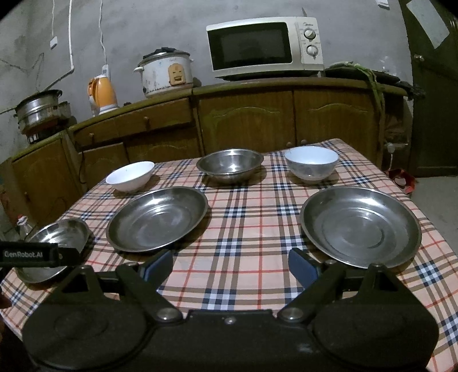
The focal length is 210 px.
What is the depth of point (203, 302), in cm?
24.2
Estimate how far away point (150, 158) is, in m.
0.931
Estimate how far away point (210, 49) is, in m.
0.718
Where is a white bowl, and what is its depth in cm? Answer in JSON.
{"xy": [320, 166], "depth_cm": 41.3}
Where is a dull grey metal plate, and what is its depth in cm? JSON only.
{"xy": [159, 217], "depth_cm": 43.2}
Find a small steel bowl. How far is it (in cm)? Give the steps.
Location: (228, 164)
Opposite edges: (196, 166), (259, 166)
Span in pixels = 259 - 196 = 63 px
Actual span ≈ 15.8 cm
Depth = focal length × actual span / span in pixels = 210 × 15.8 / 63 = 52.7 cm
